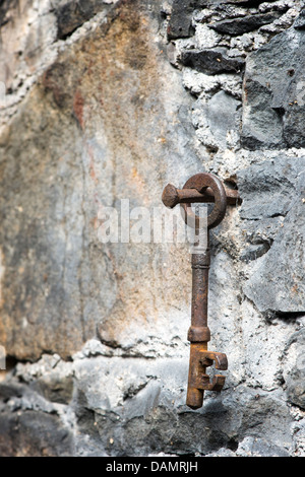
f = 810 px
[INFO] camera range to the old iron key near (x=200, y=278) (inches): 20
